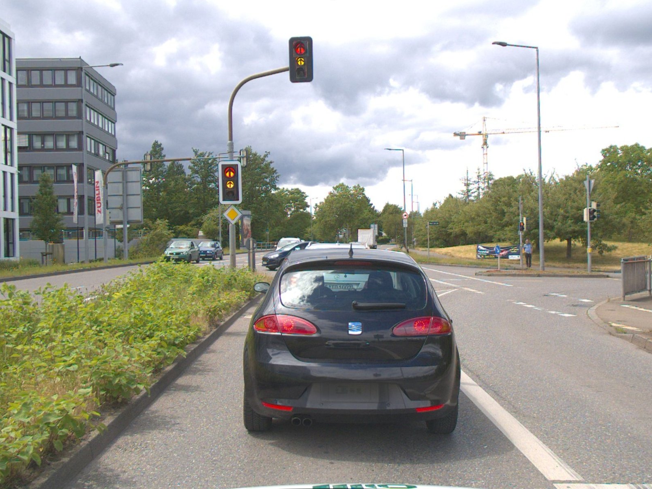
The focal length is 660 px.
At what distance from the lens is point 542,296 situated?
18.6m

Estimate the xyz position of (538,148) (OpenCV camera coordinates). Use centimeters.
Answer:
(1008, -431, 3106)

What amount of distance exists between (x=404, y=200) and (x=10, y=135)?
36.3m

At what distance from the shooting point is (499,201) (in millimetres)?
55474

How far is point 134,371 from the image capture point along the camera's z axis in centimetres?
642

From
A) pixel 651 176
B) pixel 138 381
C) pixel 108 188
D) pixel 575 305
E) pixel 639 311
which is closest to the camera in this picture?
pixel 138 381

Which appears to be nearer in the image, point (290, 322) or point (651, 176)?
point (290, 322)

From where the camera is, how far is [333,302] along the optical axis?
533 cm

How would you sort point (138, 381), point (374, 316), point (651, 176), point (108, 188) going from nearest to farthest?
point (374, 316)
point (138, 381)
point (108, 188)
point (651, 176)

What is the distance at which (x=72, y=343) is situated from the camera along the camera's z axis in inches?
258

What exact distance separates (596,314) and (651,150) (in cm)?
5665

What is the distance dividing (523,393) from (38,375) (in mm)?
4723

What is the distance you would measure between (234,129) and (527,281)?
1335 centimetres

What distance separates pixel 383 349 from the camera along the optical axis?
4754 mm

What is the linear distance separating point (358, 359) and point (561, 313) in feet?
35.9

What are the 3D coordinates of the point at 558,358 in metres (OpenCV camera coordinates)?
(3.16, 1.47, 8.91)

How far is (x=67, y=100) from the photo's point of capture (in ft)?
236

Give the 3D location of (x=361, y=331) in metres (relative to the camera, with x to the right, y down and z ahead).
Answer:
(0.25, 0.60, 4.76)

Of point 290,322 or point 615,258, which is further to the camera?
point 615,258

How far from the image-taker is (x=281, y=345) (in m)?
4.88

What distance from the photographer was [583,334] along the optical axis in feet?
36.8

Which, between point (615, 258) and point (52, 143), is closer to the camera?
point (615, 258)

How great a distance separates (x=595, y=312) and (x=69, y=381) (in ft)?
38.8
